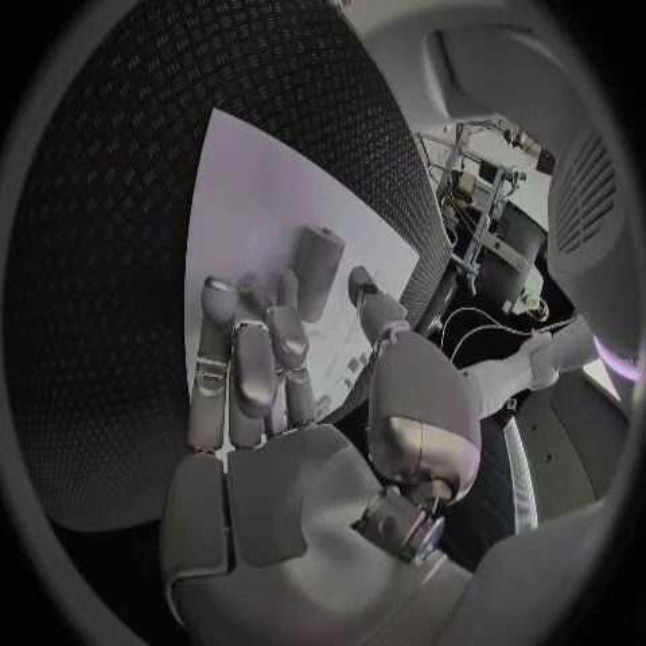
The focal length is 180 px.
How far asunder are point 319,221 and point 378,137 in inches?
3.80

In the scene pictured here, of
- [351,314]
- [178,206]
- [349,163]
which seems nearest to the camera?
[178,206]

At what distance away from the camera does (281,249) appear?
13.4 centimetres

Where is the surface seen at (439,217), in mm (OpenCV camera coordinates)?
(272, -190, 326)

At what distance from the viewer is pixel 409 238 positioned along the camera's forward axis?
0.904 ft

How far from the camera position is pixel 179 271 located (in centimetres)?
9.5

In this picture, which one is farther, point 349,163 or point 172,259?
point 349,163

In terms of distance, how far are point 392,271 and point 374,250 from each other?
75 millimetres

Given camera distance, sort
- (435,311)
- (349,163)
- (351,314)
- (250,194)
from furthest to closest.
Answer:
1. (435,311)
2. (351,314)
3. (349,163)
4. (250,194)

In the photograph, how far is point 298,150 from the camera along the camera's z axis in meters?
0.104

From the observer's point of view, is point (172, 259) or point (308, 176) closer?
point (172, 259)

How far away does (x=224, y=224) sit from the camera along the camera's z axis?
0.097m

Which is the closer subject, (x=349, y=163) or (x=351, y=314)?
(x=349, y=163)

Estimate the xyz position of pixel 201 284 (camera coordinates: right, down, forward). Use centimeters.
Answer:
(-7.9, -2.0, 10.6)

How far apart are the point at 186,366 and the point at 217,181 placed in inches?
4.56

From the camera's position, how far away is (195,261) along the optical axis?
0.313 ft

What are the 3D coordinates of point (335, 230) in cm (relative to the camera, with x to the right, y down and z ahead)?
(1.6, -6.9, 16.0)

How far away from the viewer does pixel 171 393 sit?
0.422 feet

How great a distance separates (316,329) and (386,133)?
19.4 centimetres

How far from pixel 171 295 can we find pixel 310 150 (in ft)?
0.419

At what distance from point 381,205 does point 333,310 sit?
11.8 centimetres

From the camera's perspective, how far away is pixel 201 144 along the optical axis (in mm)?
69

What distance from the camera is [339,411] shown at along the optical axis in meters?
0.525
